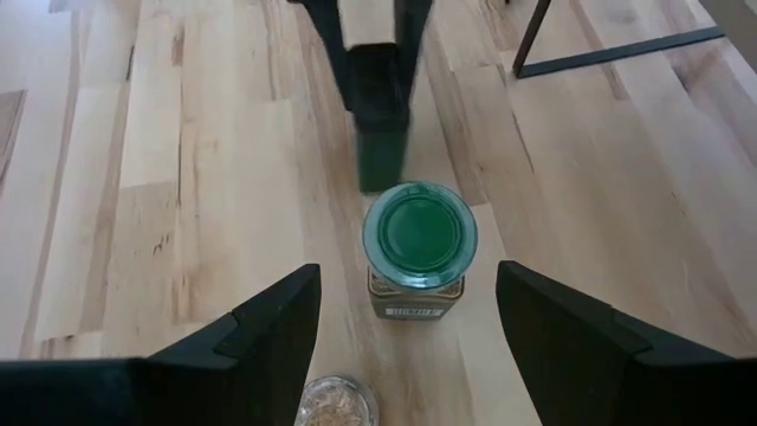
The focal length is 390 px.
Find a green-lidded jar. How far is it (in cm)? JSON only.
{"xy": [419, 226], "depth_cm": 15.3}
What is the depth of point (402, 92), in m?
0.208
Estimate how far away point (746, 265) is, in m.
0.248
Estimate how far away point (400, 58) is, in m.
0.215
